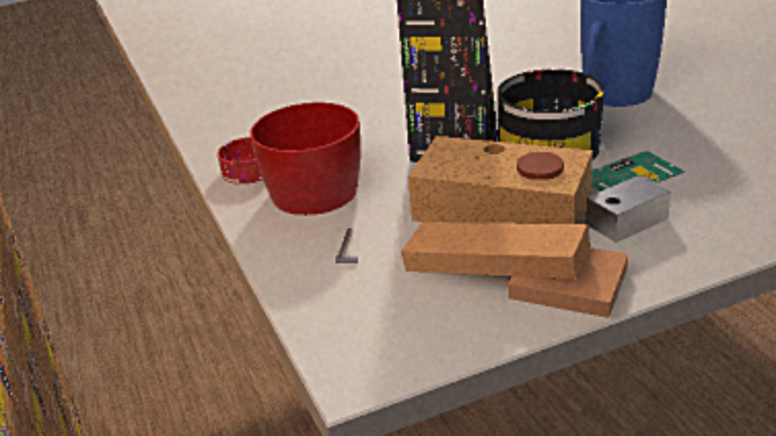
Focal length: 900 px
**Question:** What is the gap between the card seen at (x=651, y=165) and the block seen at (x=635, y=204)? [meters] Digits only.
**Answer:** 0.016

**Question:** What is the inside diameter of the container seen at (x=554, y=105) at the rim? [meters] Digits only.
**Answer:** 0.097

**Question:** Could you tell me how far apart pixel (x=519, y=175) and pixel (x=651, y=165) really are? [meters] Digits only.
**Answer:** 0.168

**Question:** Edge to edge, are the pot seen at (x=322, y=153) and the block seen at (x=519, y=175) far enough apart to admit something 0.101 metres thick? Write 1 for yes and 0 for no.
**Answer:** 0

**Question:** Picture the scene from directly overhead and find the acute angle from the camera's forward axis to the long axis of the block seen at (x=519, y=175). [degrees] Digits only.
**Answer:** 66

